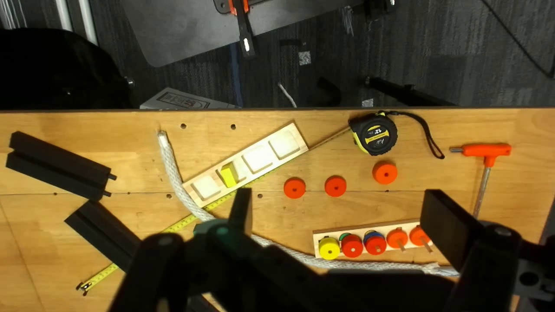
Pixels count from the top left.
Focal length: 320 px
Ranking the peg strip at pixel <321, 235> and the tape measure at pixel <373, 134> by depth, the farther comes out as the peg strip.
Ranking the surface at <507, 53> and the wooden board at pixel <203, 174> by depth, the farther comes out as the surface at <507, 53>.
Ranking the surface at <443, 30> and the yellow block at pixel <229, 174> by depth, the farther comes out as the surface at <443, 30>.
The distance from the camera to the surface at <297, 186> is 53.4 cm.
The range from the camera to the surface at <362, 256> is 59.5 cm.
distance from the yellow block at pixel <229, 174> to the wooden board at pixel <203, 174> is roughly 4.4 cm
